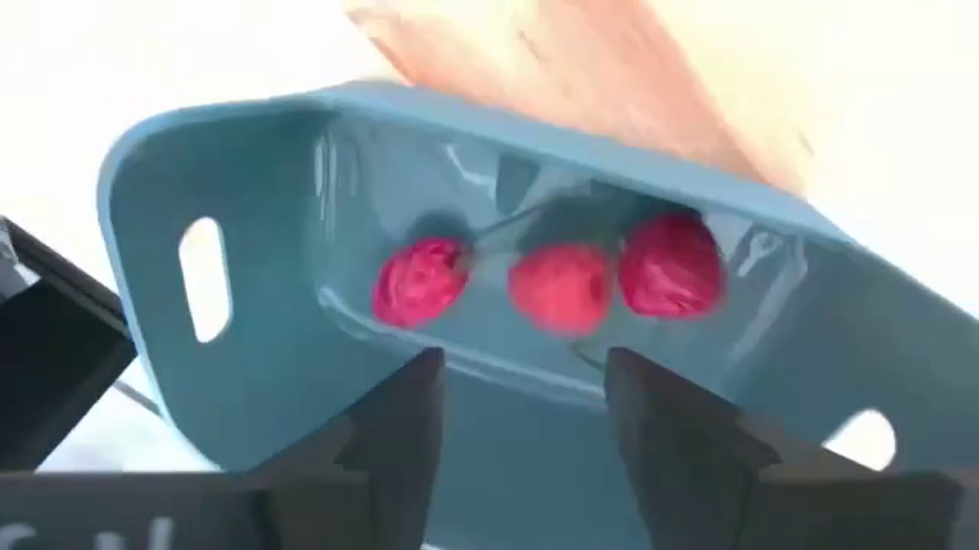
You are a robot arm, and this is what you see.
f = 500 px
Q1. Gripper pointing at the teal tupperware at <507, 262> with under 0.8 inches of offset from its axis? (Y/N)
A1. Y

Q2. If we only count the gripper's forward direction, how far is the teal tupperware at <507, 262> from the fingertips (inches)?
A2. 1.6 inches forward.

